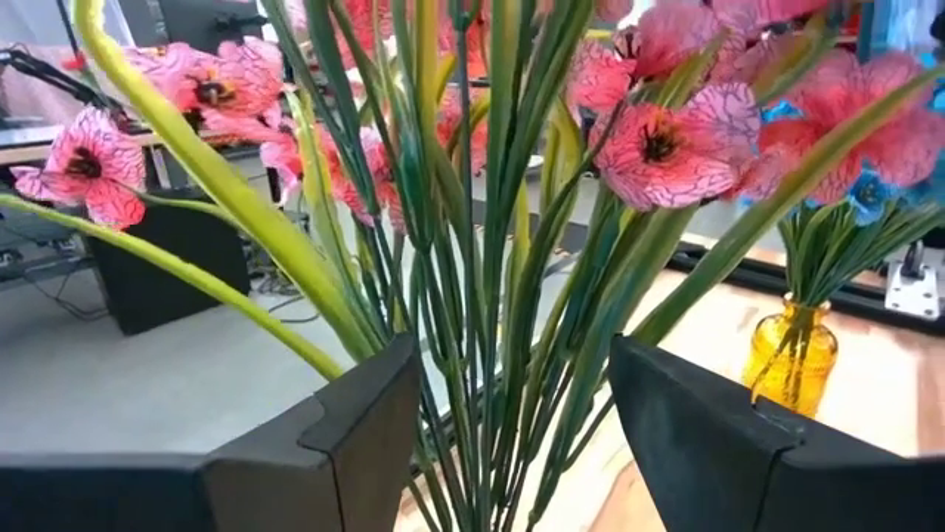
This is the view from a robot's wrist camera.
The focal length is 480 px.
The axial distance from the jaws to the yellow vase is 0.262 m.
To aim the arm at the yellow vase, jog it 0.261 m right and 0.156 m down.
